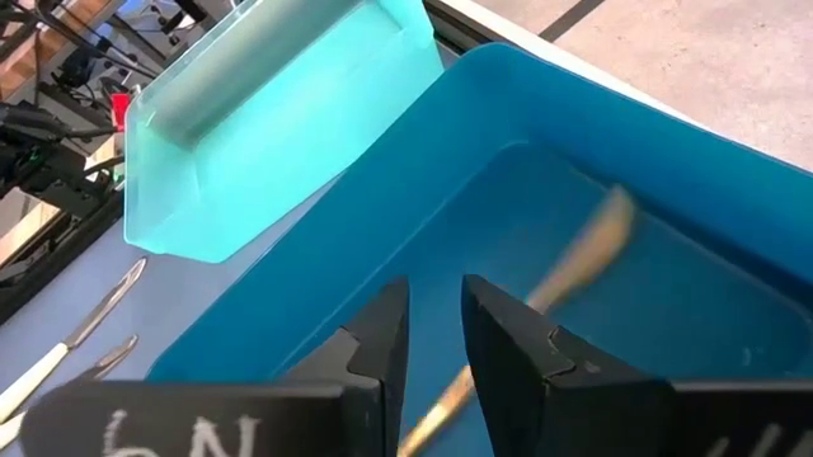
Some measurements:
### Looking at the fingertips, which is closer: the blue tray located at [466, 197] or the silver blade located at [117, 292]?
The blue tray

